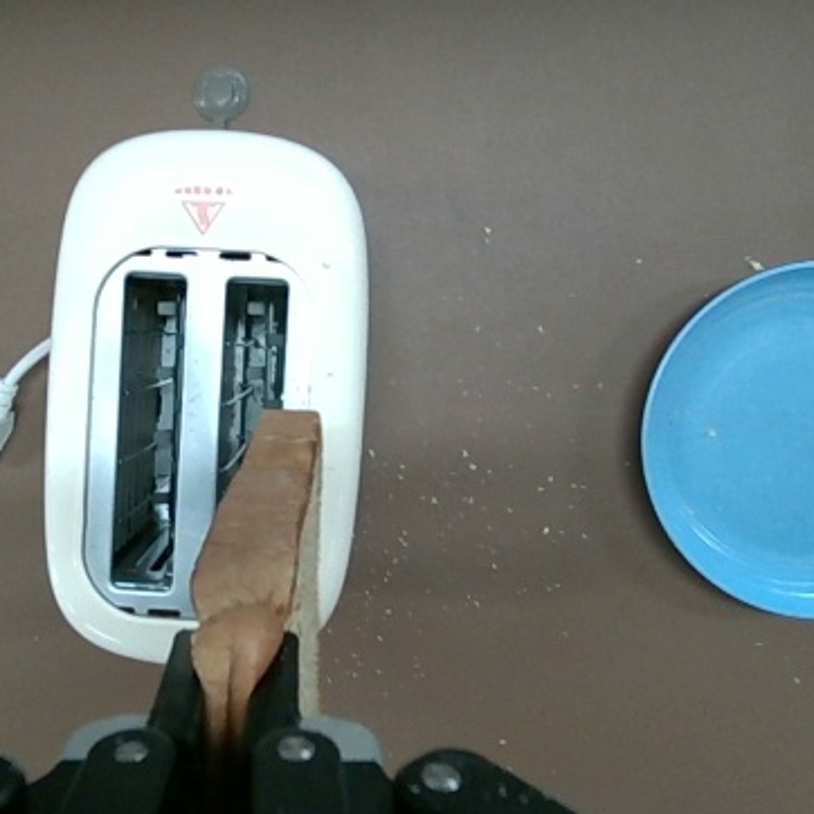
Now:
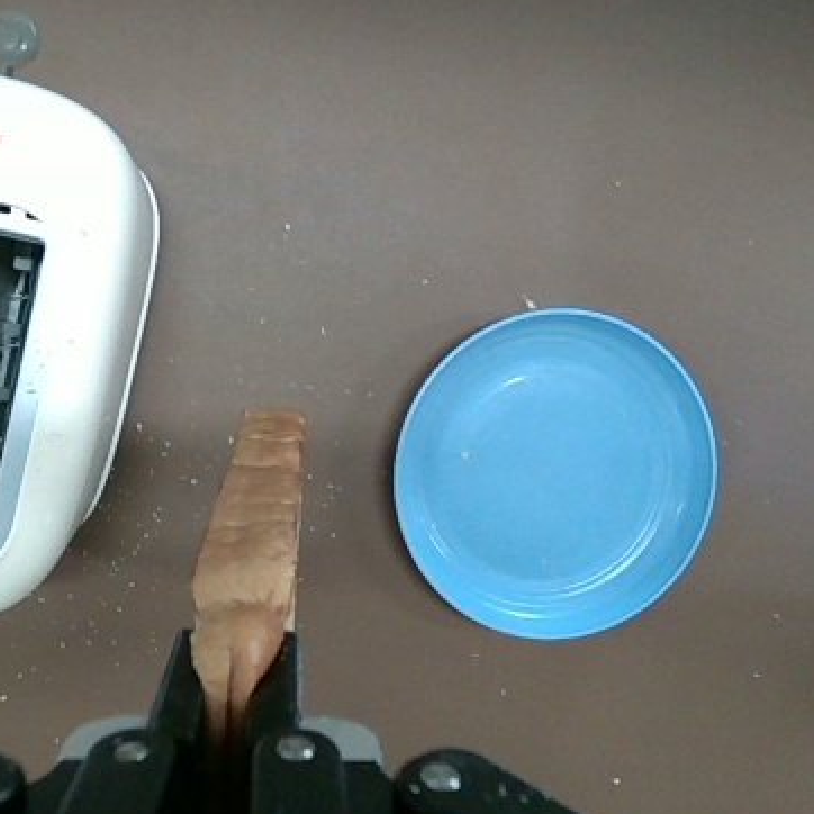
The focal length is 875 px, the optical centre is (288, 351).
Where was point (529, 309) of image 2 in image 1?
[758, 270]
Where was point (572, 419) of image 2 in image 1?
out of view
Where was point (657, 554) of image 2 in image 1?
out of view
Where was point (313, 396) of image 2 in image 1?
[541, 397]
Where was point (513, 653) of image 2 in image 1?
[801, 637]
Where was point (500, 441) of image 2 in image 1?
[749, 414]
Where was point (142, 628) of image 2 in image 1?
[405, 654]
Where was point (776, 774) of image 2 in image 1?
out of view
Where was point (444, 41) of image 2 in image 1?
[617, 13]
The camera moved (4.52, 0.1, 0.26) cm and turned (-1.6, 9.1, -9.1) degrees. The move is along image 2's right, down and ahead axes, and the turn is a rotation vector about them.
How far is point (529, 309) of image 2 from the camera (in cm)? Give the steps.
In image 1: (758, 270)
Lens distortion: small
Corrected for the turn = (758, 270) rotated by (1.6, -9.1, 9.1) degrees = (601, 312)
Parallax in x = 601 − 529 = 72 px
Pixels from centre = 601 − 288 = 313 px
Depth = (focal length × move right − pixels from centre × move ahead) / parallax = (875 × 4.52 − 313 × 0.26) / 72 = (3955 − 81.38) / 72 = 3873.62 / 72 = 53.8 cm
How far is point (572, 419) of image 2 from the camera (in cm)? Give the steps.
In image 1: out of view, so can't triangulate
Depth ≈ 53.2 cm
